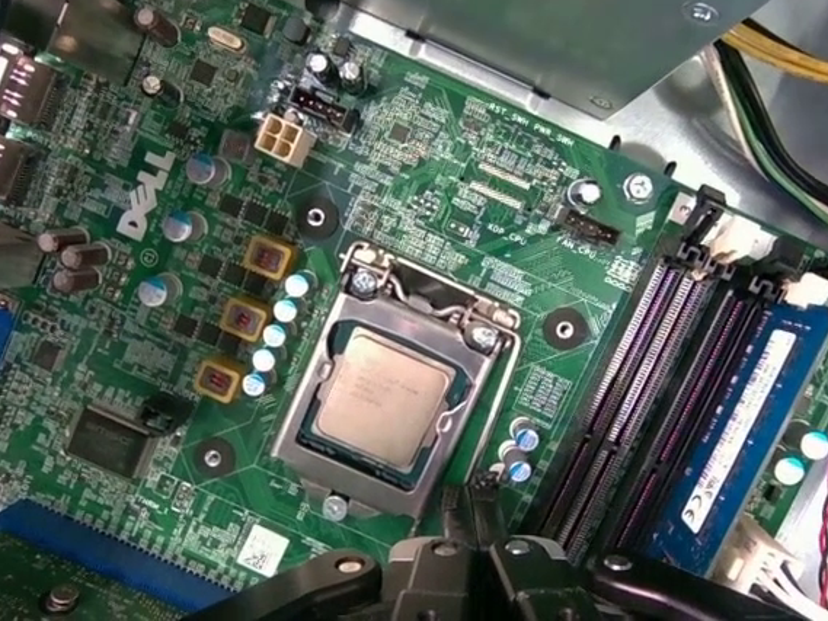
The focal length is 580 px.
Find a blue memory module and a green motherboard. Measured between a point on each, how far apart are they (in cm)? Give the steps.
Blue memory module: at (728, 460), depth ≈ 13.9 cm
Green motherboard: at (444, 176), depth ≈ 15.7 cm
Gap across the image ≈ 10.0 cm
Depth gap = 15.7 - 13.9 = 1.8 cm
Distance = √(gap across the image² + depth gap²) = √(10.0² + 1.8²) = 10.2 cm
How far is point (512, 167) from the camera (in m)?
0.16
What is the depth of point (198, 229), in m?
0.16
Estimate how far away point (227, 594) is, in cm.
16.4
